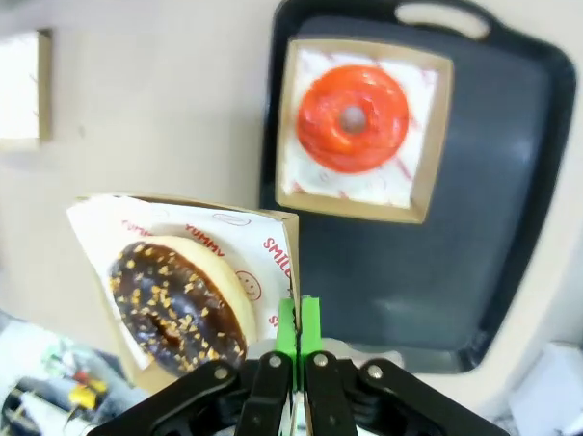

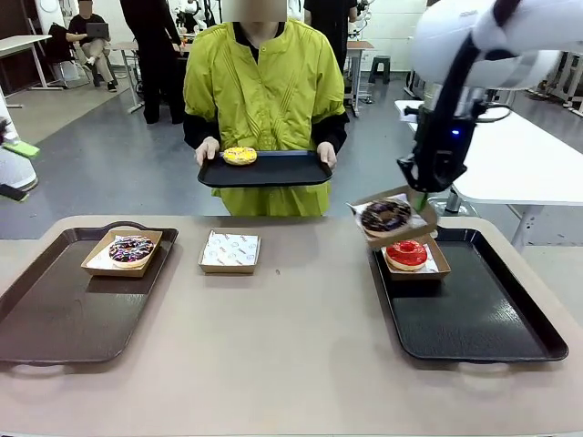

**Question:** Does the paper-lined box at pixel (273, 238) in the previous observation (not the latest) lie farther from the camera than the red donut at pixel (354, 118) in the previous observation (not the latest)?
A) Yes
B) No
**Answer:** B) No

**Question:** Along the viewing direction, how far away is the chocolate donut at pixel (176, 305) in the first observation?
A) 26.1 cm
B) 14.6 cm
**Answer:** B) 14.6 cm

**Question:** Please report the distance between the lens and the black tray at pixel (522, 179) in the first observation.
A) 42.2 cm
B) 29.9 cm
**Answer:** B) 29.9 cm

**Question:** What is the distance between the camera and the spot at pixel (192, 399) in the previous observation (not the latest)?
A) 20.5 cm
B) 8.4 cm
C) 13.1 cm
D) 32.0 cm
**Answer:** B) 8.4 cm

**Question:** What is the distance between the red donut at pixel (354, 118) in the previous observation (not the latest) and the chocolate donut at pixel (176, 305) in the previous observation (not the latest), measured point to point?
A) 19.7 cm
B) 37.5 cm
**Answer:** A) 19.7 cm

